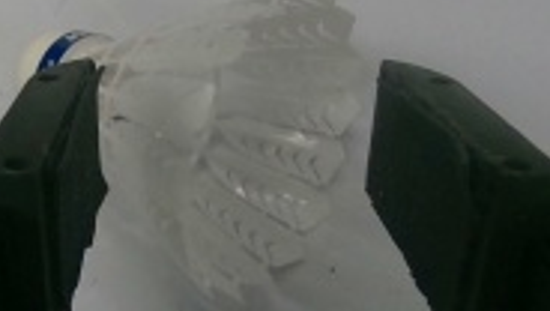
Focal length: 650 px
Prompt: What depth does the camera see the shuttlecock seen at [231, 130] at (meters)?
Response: 0.164 m

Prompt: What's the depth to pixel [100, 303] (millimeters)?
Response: 151 mm

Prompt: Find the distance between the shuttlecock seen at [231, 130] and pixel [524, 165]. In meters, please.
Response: 0.094 m

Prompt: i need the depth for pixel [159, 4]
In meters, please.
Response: 0.181 m

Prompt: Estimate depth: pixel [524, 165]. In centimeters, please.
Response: 7.9 cm

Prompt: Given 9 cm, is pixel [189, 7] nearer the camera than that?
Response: nope

